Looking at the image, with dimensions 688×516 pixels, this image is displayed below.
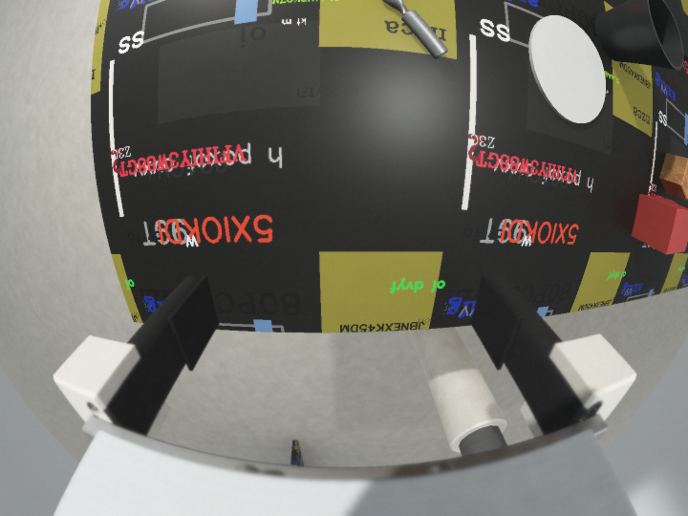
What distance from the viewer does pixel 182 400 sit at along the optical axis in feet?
4.282

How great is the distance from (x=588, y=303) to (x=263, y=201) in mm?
376

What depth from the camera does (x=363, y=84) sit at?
0.166 meters

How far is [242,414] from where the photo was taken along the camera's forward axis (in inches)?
52.82

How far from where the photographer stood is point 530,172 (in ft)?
0.632

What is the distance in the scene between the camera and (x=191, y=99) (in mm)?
162

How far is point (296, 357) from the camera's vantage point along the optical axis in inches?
45.93

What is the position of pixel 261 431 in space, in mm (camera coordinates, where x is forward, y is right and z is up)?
(1415, -489, -1027)

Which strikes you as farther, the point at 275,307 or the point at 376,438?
the point at 376,438

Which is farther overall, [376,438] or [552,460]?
[376,438]

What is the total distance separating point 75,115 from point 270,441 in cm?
200.5

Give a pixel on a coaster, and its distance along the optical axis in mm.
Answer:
(567, 69), 150 mm

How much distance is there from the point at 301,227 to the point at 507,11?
0.246 m

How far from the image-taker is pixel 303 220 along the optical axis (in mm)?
204

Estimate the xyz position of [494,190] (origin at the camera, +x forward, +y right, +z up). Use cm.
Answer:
(19.9, 11.9, 5.3)

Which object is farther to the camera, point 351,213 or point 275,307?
point 275,307

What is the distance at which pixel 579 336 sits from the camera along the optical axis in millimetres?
1260

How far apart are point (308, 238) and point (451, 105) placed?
0.145m

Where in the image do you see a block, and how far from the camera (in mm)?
[655,225], 180 mm
